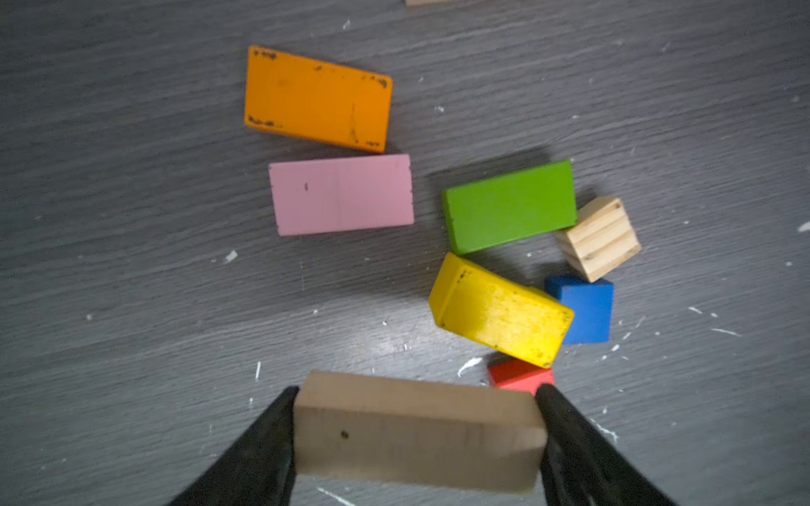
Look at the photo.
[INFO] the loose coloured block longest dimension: 0.061 meters
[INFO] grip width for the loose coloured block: 0.029 meters
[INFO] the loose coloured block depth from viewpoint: 0.129 meters
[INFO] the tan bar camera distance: 0.077 meters
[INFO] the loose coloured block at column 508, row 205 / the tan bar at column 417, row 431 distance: 0.093 meters
